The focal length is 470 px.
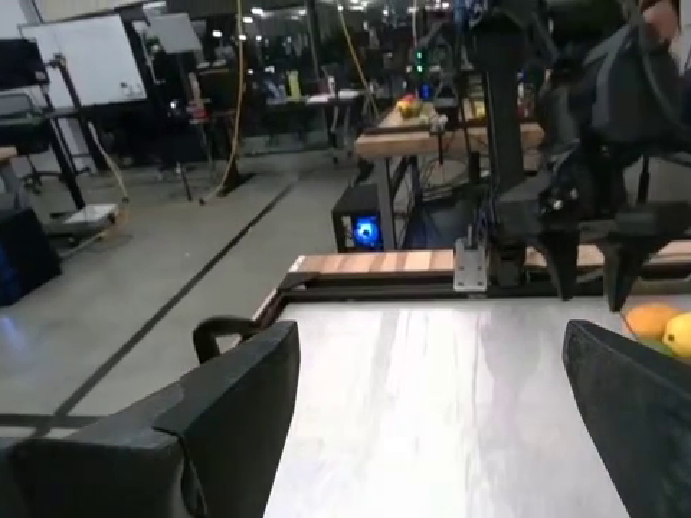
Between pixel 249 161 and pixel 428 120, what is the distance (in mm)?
3423

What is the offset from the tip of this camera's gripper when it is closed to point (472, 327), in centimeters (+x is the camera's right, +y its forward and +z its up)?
(16.3, 54.5, -7.8)

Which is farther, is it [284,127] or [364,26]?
[284,127]

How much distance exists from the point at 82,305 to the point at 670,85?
10.762ft

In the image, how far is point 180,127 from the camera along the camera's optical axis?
483.5 centimetres

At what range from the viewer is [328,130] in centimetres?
490.6

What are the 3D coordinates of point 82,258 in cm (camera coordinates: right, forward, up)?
(-200.8, 376.5, 0.5)

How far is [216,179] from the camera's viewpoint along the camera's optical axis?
5.18 m

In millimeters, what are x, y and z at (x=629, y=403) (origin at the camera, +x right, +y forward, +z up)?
(50, 77, -25)

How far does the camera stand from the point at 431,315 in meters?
0.69

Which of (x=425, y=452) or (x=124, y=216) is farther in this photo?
(x=124, y=216)

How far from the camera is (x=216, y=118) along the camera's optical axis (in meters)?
4.55

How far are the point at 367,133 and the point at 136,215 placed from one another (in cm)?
318.4

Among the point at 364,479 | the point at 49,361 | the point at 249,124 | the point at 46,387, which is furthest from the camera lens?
the point at 249,124

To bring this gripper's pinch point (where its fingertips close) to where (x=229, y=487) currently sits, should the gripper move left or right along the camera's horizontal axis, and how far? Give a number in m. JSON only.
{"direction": "left", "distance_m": 0.038}

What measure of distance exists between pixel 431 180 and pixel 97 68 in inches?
132.46

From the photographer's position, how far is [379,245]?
240.0 cm

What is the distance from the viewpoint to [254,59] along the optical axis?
4.57m

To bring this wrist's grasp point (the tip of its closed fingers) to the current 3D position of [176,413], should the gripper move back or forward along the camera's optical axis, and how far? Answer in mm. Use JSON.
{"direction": "back", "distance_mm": 42}

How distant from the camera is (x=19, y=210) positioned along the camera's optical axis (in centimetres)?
325.2

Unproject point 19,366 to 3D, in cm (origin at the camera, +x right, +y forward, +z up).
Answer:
(-162.8, 247.5, -53.9)

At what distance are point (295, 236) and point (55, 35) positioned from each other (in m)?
3.02

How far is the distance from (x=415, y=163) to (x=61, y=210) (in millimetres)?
3289

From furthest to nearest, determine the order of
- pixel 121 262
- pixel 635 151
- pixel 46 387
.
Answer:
pixel 121 262 → pixel 46 387 → pixel 635 151

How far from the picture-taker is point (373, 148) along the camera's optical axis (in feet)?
6.70

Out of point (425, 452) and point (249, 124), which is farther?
point (249, 124)

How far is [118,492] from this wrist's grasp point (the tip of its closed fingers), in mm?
73
